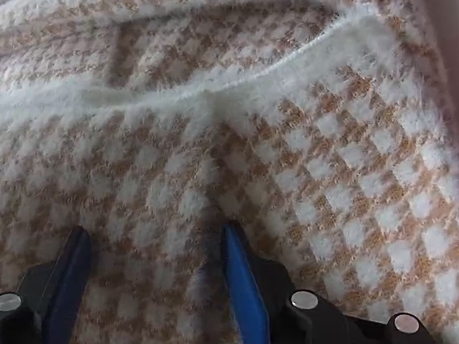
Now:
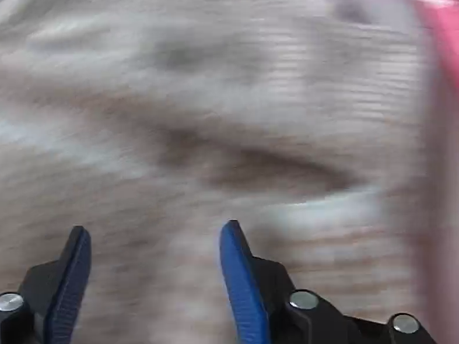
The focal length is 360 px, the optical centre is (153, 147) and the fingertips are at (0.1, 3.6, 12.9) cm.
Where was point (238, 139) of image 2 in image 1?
[183, 4]
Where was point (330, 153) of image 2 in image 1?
out of view
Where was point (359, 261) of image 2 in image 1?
[369, 121]
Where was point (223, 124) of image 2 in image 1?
out of view
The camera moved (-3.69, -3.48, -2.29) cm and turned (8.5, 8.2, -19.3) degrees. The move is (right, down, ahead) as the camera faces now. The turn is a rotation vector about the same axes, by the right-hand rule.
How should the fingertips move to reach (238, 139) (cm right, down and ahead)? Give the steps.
In image 1: (183, 4)
Lens distortion: small
Without the rotation = (183, 4) rotated by (-8.5, -8.2, 19.3) degrees = (167, 71)
Shift in x = 167 - 238 = -71 px
Pixels from centre = 167 - 153 = 14 px
Depth = (focal length * move right - pixels from centre * move ahead) / shift = (360 * (-3.69) - 14 * (-2.29)) / (-71) = (-1328.4 - (-32.06)) / (-71) = -1296.34 / (-71) = 18.3 cm
Right of the camera = (x - centre x) * depth / focal length = (238 - 153) * 18.3 / 360 = 4.3 cm
Down from the camera = (y - centre y) * depth / focal length = (139 - 147) * 18.3 / 360 = -0.4 cm
From the fingertips = (right, down, depth) - fingertips = (4.3, -0.4, 18.3) - (0.1, 3.6, 12.9) = (4.2, -4.0, 5.4) cm
Would the fingertips close on that exact spot? no
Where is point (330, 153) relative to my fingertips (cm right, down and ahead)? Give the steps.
In image 1: out of view, so can't triangulate
Estimated depth ≈ 17.8 cm
Right of the camera ≈ 9.6 cm
Down from the camera ≈ 0.4 cm
From the fingertips = (right, down, depth) - fingertips = (9.6, 0.4, 17.8) - (0.1, 3.6, 12.9) = (9.5, -3.2, 4.9) cm
Would the fingertips close on that exact spot? no
